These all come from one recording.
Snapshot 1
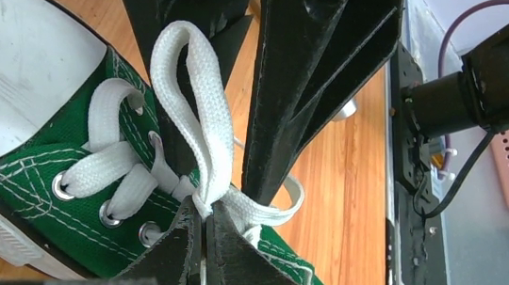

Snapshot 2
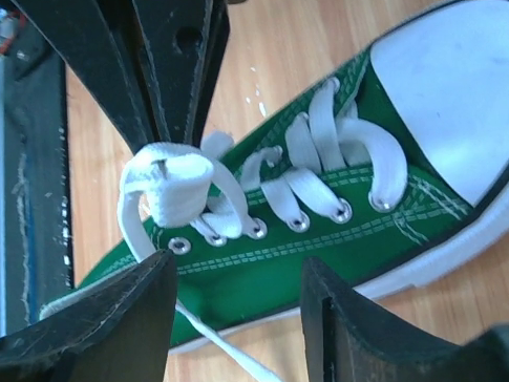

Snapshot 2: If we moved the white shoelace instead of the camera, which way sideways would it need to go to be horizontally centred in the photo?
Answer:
right
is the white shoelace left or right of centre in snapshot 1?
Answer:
left
